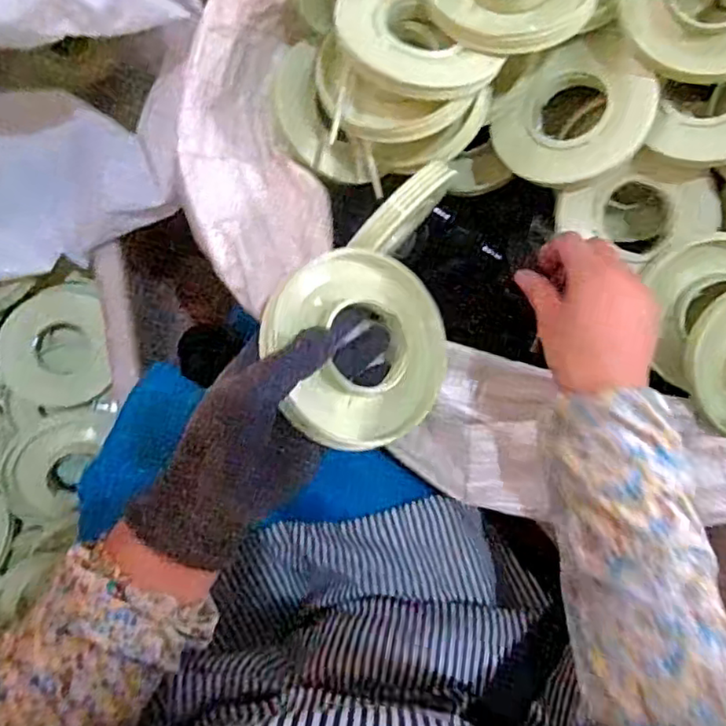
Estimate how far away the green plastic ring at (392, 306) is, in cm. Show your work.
Endpoints: (352, 248), (352, 452)
Actual span ~ 13.6 cm
Apparent span = 452 - 248 = 204 px
Focal length ~ 620 px
Distance from the camera = focal length * actual span / apparent span = 620 * 13.6 / 204 = 41.3 cm
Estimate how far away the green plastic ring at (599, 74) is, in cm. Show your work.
Endpoints: (504, 165), (628, 45)
Actual span ~ 13.9 cm
Apparent span = sqrt((628 - 504)**2 + (165 - 45)**2) = 173 px
Distance from the camera = focal length * actual span / apparent span = 620 * 13.9 / 173 = 49.8 cm
